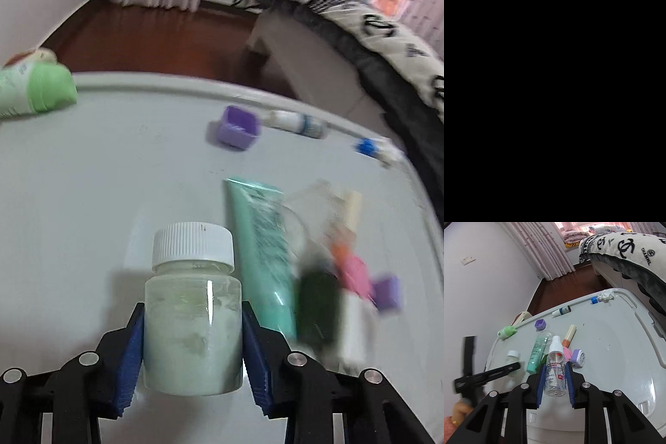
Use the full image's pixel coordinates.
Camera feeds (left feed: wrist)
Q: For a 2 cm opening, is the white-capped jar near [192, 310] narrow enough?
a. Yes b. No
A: b
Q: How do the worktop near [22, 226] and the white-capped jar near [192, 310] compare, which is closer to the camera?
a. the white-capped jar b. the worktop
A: a
